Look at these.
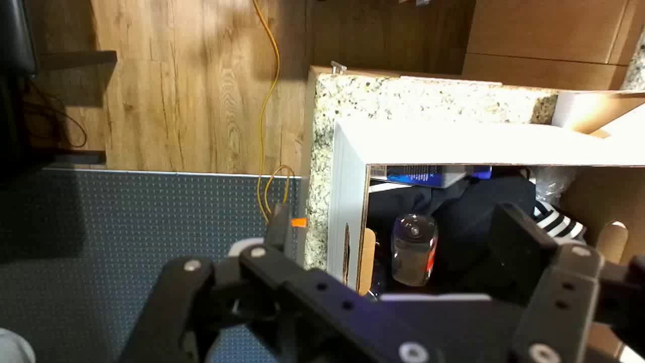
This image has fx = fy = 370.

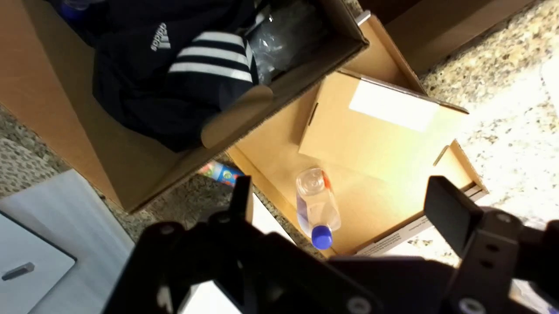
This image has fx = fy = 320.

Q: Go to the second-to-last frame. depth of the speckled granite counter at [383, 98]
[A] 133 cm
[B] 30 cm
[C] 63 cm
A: C
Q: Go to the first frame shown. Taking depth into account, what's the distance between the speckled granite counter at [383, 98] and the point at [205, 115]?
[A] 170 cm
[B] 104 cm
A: B
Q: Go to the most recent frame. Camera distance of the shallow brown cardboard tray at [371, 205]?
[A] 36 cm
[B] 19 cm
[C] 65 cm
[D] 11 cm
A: C
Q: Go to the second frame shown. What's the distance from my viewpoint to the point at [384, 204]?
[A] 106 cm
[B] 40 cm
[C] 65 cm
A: C
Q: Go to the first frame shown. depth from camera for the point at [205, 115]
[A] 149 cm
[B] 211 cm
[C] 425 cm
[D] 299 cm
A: A
